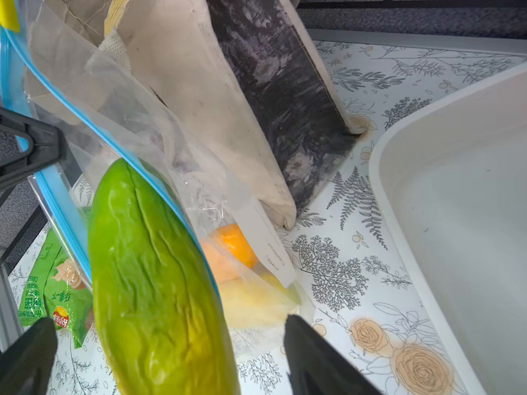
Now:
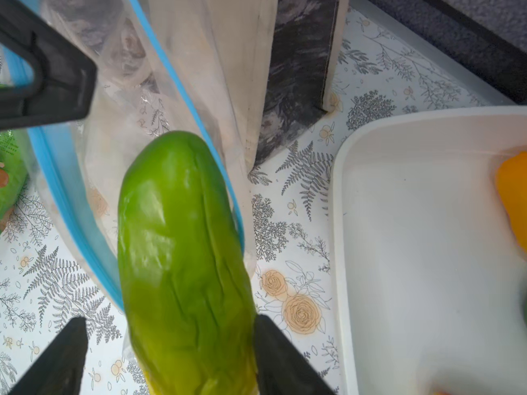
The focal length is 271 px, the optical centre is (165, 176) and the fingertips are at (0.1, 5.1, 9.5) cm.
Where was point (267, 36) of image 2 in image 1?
[238, 94]
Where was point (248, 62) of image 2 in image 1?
[238, 118]
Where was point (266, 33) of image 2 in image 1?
[236, 92]
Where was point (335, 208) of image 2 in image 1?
[389, 222]
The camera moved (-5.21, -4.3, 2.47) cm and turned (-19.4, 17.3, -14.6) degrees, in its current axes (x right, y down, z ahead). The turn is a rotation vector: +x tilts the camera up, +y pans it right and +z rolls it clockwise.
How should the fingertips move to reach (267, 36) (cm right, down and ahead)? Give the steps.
Same point in image 1: (238, 94)
Lens distortion: small
Corrected for the turn = (238, 94) rotated by (19.4, -17.3, 14.6) degrees = (192, 0)
Disparity in x = 192 - 267 = -75 px
Pixels from centre = 192 - 165 = 27 px
Depth = (focal length × move right - pixels from centre × move ahead) / disparity = (271 × (-5.21) - 27 × 2.47) / (-75) = (-1411.91 - 66.69) / (-75) = -1478.6 / (-75) = 19.7 cm
Right of the camera ≈ 7.4 cm
Down from the camera ≈ -9.5 cm
From the fingertips = (right, down, depth) - fingertips = (7.4, -9.5, 19.7) - (0.1, 5.1, 9.5) = (7.3, -14.6, 10.2) cm
Would the fingertips close on that exact spot? no
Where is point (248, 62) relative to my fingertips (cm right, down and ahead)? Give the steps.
Same point in image 1: (238, 118)
Lens distortion: small
Corrected for the turn = (238, 118) rotated by (19.4, -17.3, 14.6) degrees = (184, 29)
Disparity in x = 184 - 248 = -64 px
Pixels from centre = 184 - 165 = 19 px
Depth = (focal length × move right - pixels from centre × move ahead) / disparity = (271 × (-5.21) - 19 × 2.47) / (-64) = (-1411.91 - 46.93) / (-64) = -1458.84 / (-64) = 22.8 cm
Right of the camera ≈ 7.0 cm
Down from the camera ≈ -9.0 cm
From the fingertips = (right, down, depth) - fingertips = (7.0, -9.0, 22.8) - (0.1, 5.1, 9.5) = (6.9, -14.1, 13.3) cm
Would the fingertips close on that exact spot? no
